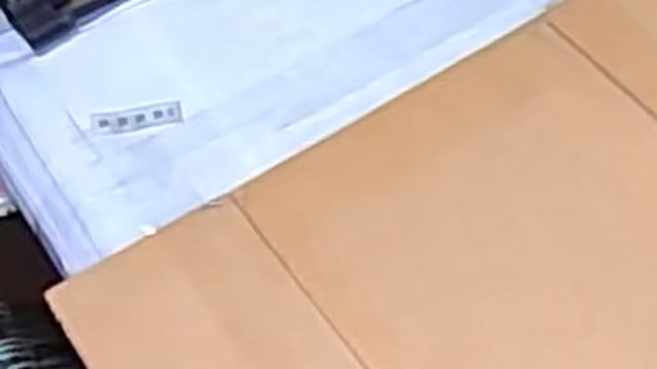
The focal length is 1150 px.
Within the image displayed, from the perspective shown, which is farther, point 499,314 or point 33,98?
point 33,98

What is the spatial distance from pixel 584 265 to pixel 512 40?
190 mm

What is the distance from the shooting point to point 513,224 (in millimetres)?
695

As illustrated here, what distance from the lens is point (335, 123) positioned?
2.541ft

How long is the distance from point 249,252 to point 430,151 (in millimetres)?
134

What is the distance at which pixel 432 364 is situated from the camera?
2.142 feet

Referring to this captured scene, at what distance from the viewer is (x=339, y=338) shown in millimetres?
663

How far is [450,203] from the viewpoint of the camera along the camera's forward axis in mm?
709

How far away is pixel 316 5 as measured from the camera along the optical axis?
2.770ft

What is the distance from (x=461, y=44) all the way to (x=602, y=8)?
10.3 centimetres

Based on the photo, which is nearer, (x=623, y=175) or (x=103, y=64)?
(x=623, y=175)

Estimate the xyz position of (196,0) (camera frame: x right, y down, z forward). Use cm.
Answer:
(-9.7, -13.6, 85.4)

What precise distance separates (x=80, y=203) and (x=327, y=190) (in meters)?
0.16

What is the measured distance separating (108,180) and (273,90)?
129 millimetres

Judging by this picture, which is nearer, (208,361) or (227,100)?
(208,361)

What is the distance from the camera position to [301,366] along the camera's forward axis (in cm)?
65.3

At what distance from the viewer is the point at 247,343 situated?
2.176ft

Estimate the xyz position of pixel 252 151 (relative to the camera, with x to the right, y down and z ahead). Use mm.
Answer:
(-50, -22, 757)

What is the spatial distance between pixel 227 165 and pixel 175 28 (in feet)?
0.43

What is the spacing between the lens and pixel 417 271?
0.69m

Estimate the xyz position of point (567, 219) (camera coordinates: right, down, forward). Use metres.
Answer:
(0.145, 0.021, 0.692)
